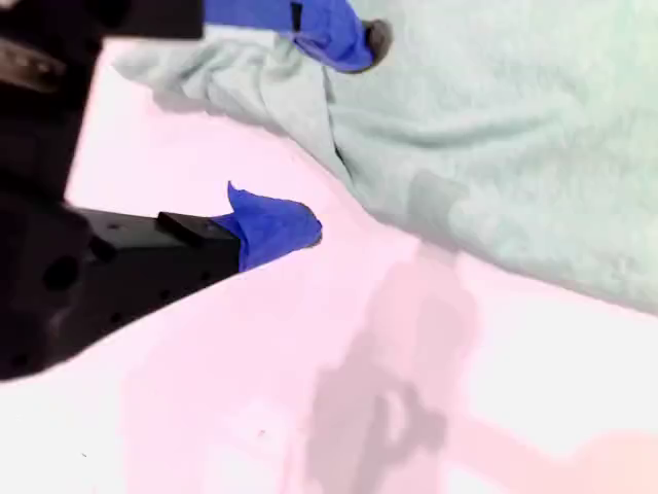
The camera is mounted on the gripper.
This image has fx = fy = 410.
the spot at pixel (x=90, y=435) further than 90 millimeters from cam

yes

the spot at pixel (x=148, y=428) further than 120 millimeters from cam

yes

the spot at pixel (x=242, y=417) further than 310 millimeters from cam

no

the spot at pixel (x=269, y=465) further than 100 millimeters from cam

yes

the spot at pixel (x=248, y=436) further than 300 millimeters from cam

no

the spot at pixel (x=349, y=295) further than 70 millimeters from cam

yes

